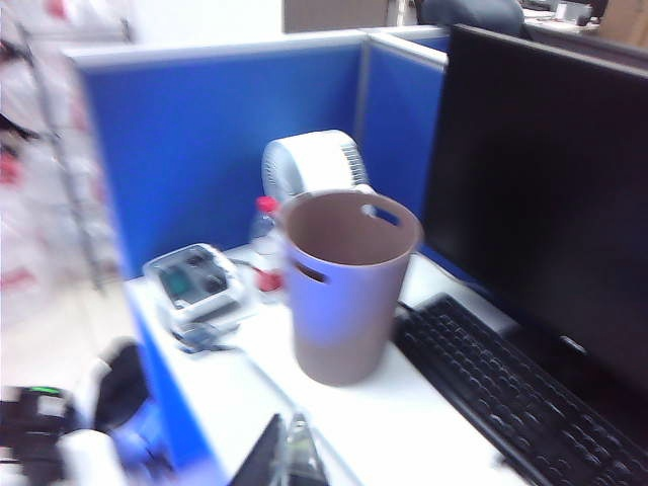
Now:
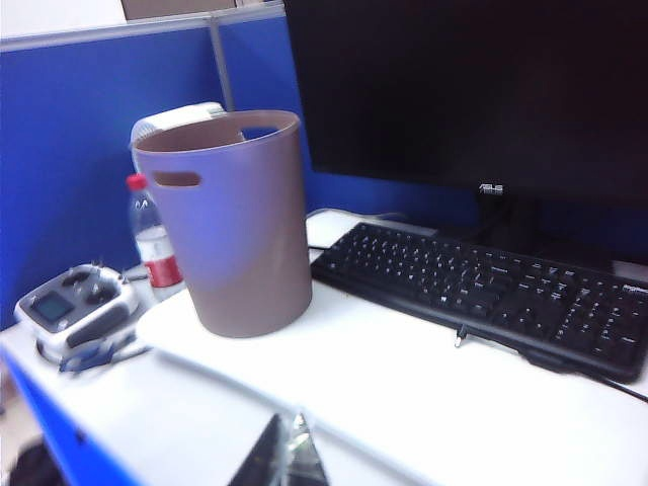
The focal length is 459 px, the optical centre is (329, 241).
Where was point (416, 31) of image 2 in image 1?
[556, 194]
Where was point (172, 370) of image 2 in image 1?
[258, 380]
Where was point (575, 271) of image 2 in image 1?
[618, 439]
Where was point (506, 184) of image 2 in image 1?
[589, 351]
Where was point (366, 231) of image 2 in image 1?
[447, 308]
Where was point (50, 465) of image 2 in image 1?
[132, 365]
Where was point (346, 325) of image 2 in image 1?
[405, 404]
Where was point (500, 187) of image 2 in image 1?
[582, 348]
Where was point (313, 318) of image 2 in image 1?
[379, 384]
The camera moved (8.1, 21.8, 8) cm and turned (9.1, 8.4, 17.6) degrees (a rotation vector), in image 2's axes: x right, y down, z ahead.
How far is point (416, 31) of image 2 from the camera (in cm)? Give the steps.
In image 1: (556, 194)
Lens distortion: small
Corrected for the turn = (556, 194) rotated by (-9.1, -8.4, -17.6) degrees = (464, 215)
Disparity in y = 215 - 31 = 184 px
Pixels from centre = 215 - 241 = -26 px
Depth = (focal length * move down - pixels from centre * move ahead) / disparity = (459 * 21.8 - (-26) * 8) / 184 = (10006.2 - (-208)) / 184 = 10214.2 / 184 = 55.5 cm
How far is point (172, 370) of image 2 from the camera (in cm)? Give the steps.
In image 1: (258, 380)
Lens distortion: small
Corrected for the turn = (258, 380) rotated by (-9.1, -8.4, -17.6) degrees = (243, 496)
Disparity in y = 496 - 370 = 126 px
Pixels from centre = 496 - 241 = 255 px
Depth = (focal length * move down - pixels from centre * move ahead) / disparity = (459 * 21.8 - 255 * 8) / 126 = (10006.2 - 2040) / 126 = 7966.2 / 126 = 63.2 cm
